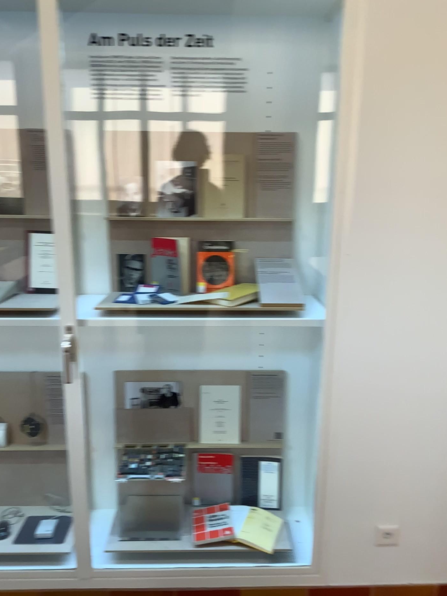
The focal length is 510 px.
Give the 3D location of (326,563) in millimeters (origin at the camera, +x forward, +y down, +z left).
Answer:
(1914, 989, -383)

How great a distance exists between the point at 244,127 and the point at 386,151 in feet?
1.87

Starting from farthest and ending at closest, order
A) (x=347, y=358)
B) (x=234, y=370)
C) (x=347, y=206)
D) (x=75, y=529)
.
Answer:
(x=234, y=370) > (x=75, y=529) > (x=347, y=358) > (x=347, y=206)

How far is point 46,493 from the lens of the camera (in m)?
2.20

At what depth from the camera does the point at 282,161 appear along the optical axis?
191 cm

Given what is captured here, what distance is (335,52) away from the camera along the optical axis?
1747 mm

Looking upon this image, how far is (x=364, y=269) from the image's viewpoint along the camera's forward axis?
65.0 inches

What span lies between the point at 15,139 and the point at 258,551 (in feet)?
5.93

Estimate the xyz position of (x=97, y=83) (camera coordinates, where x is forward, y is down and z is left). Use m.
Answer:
(1.86, -0.78, 0.46)

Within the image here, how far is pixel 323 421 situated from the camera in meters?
1.78

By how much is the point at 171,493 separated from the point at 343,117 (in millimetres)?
1666

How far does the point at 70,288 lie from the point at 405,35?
1355 millimetres

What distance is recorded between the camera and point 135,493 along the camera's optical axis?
226 cm

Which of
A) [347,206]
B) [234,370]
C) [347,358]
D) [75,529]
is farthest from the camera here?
[234,370]

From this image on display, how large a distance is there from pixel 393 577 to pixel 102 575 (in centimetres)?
110

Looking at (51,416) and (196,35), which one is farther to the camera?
(51,416)

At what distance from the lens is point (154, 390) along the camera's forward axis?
2134mm

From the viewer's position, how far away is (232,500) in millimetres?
2204

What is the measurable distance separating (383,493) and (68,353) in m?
1.22

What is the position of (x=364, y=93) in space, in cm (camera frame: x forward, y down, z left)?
(152, -61, -42)

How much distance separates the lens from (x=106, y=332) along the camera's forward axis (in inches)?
82.3

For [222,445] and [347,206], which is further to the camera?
[222,445]

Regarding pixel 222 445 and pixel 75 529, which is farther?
pixel 222 445
